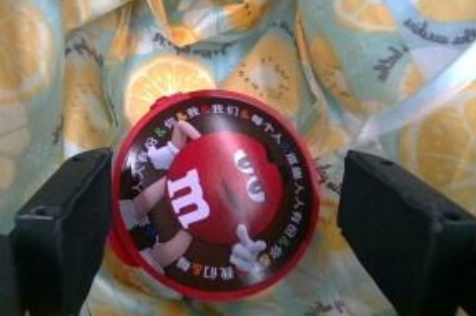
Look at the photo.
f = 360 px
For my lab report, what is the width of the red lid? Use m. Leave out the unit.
0.057

